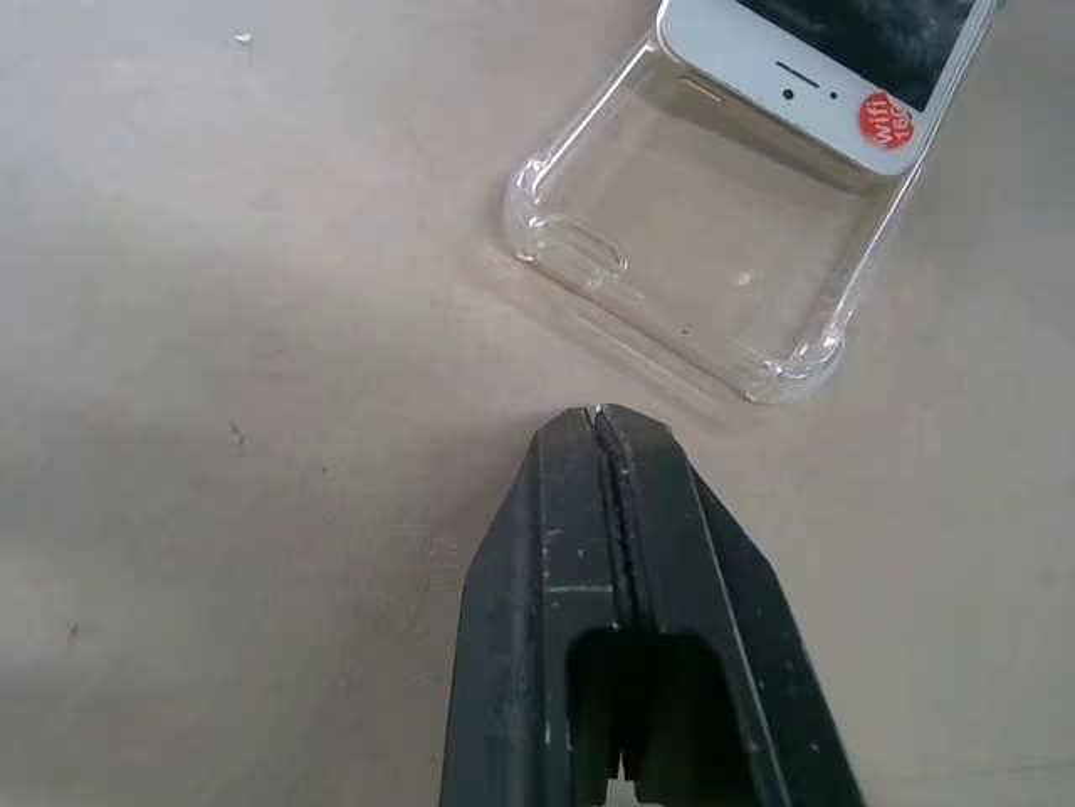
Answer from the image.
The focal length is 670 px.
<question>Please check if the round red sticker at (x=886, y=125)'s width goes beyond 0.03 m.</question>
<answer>No.</answer>
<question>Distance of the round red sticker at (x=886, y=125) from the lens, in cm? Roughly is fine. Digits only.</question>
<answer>12</answer>
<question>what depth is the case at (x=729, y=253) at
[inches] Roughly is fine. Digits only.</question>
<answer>5</answer>
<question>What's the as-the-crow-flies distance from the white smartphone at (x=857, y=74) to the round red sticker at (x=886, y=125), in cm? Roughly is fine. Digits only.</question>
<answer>1</answer>
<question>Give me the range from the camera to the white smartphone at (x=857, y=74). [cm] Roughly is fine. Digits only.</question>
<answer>12</answer>
